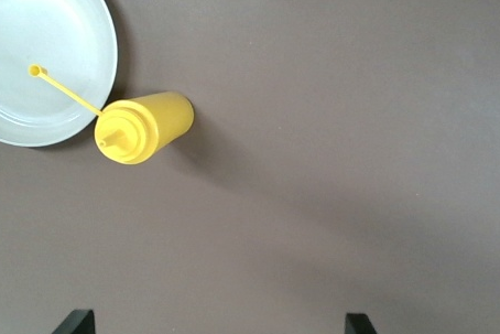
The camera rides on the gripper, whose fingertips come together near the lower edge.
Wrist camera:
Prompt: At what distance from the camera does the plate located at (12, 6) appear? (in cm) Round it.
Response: 43 centimeters

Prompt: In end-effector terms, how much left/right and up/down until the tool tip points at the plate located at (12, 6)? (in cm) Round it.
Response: left 23 centimeters, up 19 centimeters

